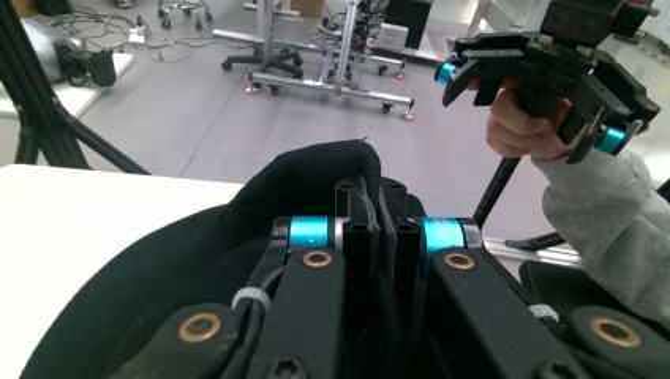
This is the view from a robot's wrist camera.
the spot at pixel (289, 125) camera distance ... 1.76 m
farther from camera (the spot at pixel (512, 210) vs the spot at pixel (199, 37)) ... the spot at pixel (199, 37)
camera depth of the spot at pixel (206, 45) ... 2.33 m
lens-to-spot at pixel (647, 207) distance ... 0.34 m
